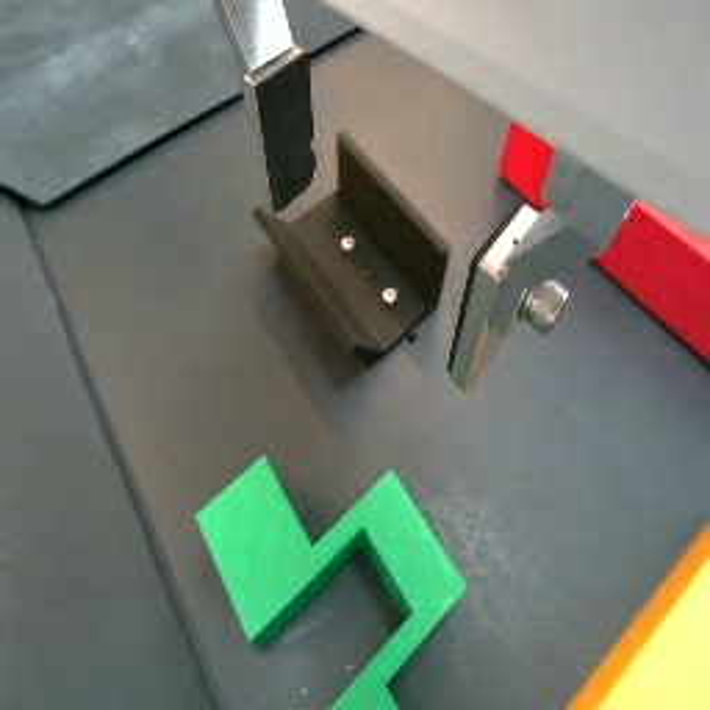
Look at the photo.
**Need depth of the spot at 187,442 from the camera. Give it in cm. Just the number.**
28.8

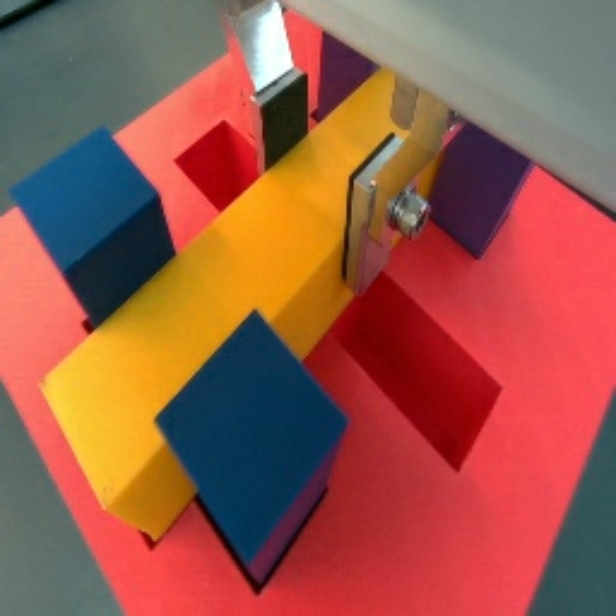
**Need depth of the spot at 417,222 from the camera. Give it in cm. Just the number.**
10.8

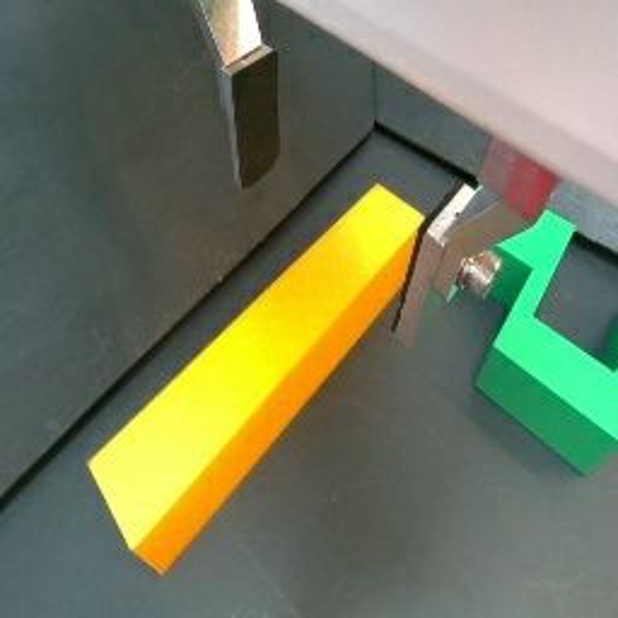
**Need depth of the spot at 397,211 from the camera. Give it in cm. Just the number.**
23.2

